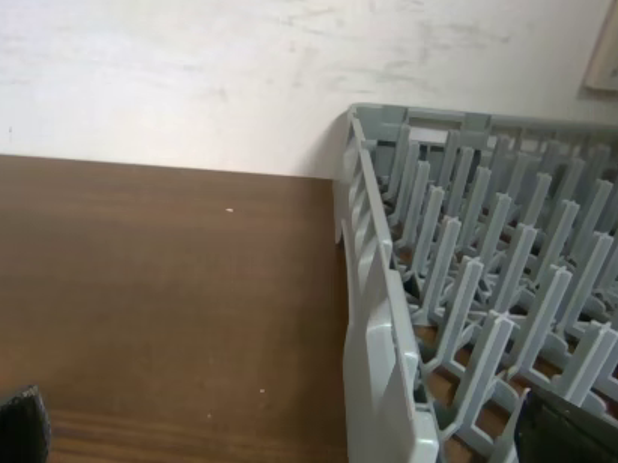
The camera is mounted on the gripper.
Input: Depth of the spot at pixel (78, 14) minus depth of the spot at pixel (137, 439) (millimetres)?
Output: I'd say 248 mm.
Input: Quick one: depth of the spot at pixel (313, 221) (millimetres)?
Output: Somewhere near 533 mm.
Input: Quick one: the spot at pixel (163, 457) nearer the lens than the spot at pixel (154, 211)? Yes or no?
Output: yes
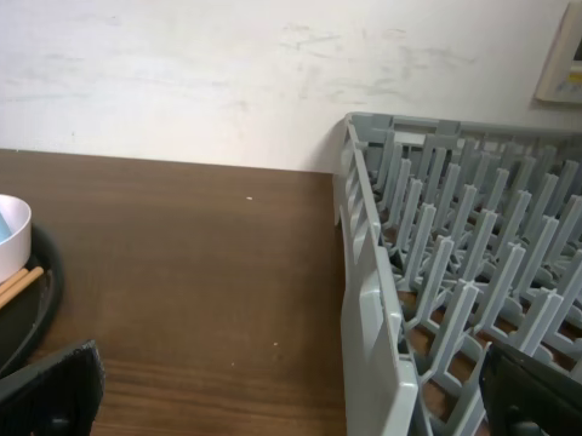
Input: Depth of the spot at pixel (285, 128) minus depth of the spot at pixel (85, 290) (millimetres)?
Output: I'd say 237 mm.
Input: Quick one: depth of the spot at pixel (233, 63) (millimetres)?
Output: Somewhere near 552 mm.
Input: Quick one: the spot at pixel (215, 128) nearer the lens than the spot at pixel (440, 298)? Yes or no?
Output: no
